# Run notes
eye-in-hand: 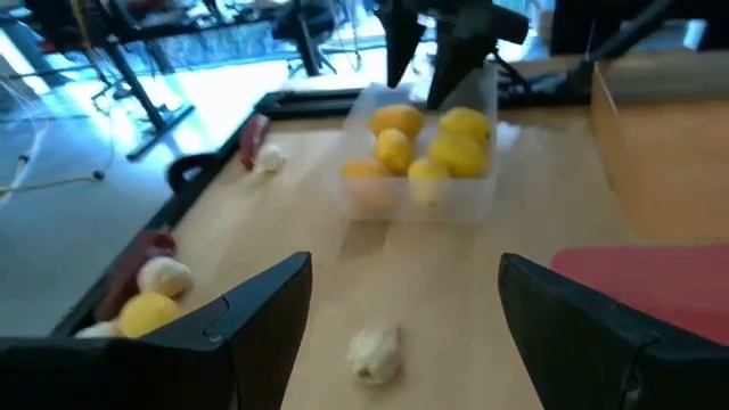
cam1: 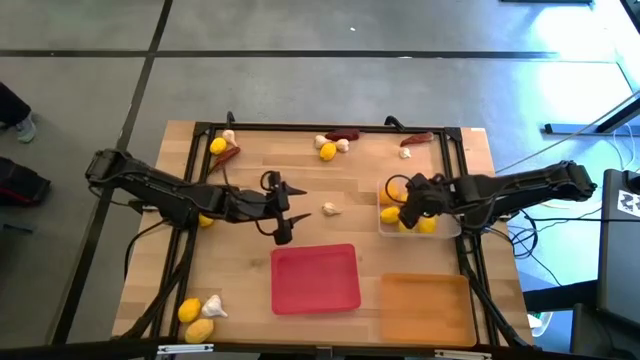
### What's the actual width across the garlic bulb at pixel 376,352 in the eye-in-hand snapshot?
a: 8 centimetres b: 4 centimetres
b

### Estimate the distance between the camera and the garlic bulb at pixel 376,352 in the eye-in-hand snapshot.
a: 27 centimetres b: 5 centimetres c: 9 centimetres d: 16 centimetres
a

